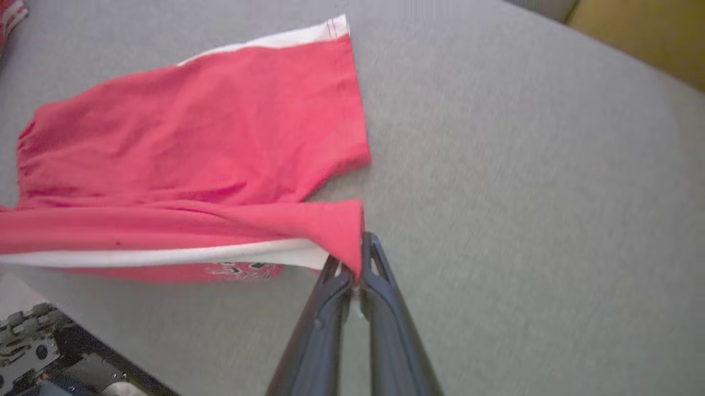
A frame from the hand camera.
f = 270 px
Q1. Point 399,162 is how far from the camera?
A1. Approximately 24.2 centimeters

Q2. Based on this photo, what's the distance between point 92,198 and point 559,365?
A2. Approximately 41.4 centimeters

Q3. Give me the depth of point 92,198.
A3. Approximately 22.4 centimeters

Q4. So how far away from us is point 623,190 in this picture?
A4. Approximately 24.0 centimeters

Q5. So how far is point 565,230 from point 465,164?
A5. Approximately 10.4 centimeters

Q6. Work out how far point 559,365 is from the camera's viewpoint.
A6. Approximately 21.4 centimeters

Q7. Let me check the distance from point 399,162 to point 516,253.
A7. Approximately 12.6 centimeters

